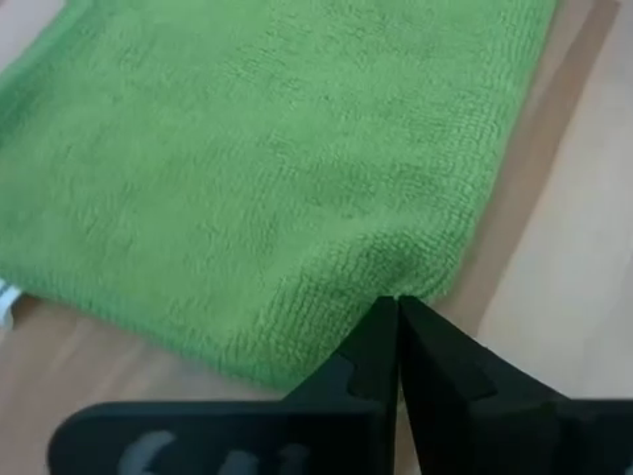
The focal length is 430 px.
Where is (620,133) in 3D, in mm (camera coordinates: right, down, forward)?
(98, -34, 129)

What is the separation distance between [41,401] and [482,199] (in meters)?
0.127

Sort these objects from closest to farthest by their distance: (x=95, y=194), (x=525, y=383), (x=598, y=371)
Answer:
(x=525, y=383)
(x=598, y=371)
(x=95, y=194)

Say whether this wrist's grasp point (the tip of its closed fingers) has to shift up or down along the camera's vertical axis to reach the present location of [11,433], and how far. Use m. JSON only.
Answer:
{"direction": "down", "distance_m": 0.027}

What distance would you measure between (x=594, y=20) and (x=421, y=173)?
0.315 ft

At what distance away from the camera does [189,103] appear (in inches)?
5.44

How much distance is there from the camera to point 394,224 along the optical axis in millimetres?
115

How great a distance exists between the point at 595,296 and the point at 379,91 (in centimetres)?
8.8

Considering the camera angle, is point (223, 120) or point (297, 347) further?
point (223, 120)

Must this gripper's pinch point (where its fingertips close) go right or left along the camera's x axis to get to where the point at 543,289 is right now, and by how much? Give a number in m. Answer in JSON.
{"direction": "right", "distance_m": 0.043}

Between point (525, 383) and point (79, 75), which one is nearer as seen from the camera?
point (525, 383)

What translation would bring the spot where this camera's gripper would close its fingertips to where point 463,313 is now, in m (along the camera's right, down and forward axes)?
(0.020, 0.000, 0.004)

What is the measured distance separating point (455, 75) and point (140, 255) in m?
0.109

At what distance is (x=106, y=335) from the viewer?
0.117 meters

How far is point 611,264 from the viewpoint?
114 millimetres

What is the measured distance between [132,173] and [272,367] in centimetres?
7.1

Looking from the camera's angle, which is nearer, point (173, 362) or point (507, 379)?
point (507, 379)

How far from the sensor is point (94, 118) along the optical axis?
13.8 cm

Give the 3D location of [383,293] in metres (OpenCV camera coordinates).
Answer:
(0.018, 0.015, 0.110)

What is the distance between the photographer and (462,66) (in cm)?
13.4

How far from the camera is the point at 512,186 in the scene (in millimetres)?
125

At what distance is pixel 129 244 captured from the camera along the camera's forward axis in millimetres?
123

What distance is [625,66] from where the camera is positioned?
0.138 metres

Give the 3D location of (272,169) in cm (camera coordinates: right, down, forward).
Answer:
(-1.3, -2.0, 12.8)

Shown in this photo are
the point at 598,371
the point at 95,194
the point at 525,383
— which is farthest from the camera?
the point at 95,194

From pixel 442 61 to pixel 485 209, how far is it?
52mm

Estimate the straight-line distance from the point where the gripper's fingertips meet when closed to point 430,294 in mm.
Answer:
12
